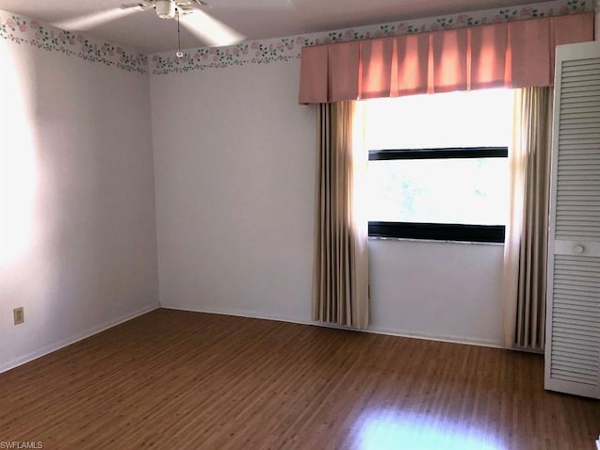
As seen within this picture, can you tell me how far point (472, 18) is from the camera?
11.4 ft

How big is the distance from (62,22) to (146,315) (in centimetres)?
257

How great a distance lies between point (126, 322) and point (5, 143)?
1.84m

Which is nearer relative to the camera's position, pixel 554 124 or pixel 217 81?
pixel 554 124

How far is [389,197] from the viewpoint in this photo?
12.9 ft

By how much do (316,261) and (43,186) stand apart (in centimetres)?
217

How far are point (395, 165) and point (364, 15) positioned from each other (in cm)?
115

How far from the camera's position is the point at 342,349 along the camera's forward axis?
3656mm

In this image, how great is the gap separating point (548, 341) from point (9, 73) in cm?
391

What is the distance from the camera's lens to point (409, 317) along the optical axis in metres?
3.88

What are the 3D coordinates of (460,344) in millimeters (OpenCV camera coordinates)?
(1224, 911, 3706)

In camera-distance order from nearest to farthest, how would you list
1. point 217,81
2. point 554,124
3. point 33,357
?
point 554,124
point 33,357
point 217,81

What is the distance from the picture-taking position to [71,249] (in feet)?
12.7

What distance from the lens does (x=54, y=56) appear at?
366 centimetres

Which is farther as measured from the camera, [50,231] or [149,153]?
[149,153]

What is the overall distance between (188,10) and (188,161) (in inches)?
74.2

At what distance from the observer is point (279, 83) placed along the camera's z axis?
162 inches

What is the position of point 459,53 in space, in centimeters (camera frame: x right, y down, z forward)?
(111, -120, 338)

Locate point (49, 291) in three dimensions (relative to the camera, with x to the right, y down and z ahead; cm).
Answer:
(-191, 51, 369)

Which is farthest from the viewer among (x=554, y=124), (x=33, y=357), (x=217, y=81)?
(x=217, y=81)

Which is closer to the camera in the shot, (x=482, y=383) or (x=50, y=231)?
(x=482, y=383)

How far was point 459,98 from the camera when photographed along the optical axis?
365cm

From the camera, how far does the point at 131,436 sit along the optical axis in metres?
2.53
